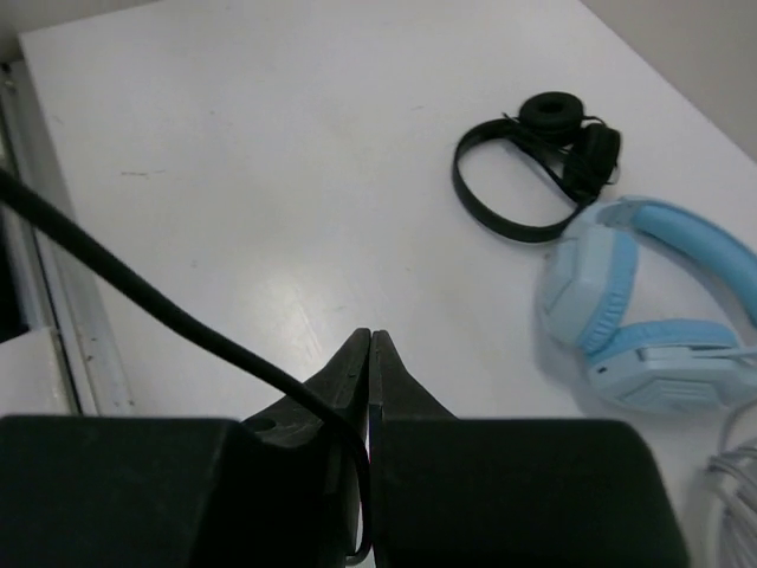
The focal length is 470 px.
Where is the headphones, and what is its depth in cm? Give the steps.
Pixel: (548, 129)
Opposite edges: (477, 220), (584, 113)
Size in the image = sqrt((584 - 477)^2 + (220 - 113)^2) = 151 px
True size: about 15.9 cm
Distance from the camera = focal length * true size / size in the image = 470 * 15.9 / 151 = 49.5 cm
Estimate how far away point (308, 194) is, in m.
0.47
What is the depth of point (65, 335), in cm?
39.0
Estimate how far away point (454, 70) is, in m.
0.57
